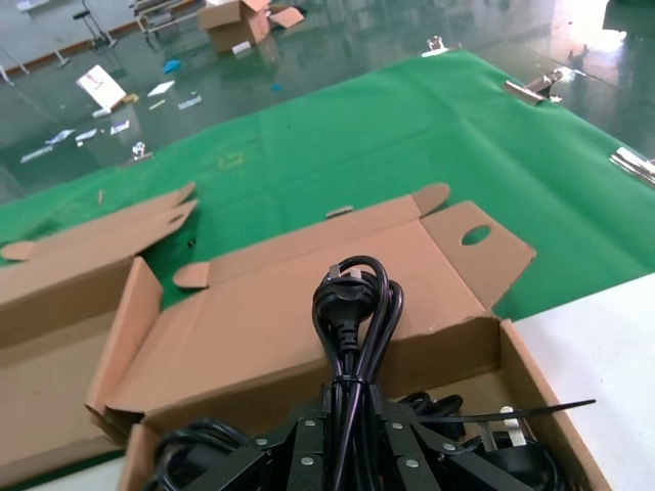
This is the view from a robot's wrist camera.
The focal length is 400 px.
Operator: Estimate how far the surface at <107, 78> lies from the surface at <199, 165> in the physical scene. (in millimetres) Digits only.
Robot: 3700
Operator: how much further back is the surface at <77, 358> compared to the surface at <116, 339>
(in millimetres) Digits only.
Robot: 78
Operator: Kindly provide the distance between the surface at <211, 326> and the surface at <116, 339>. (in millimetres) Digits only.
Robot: 77
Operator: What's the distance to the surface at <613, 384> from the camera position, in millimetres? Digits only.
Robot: 247
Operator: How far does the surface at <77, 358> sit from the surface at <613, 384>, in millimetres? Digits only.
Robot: 465
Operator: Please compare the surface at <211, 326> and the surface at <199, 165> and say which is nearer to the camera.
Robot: surface at <211, 326>
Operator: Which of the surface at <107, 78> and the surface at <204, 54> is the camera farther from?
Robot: surface at <204, 54>
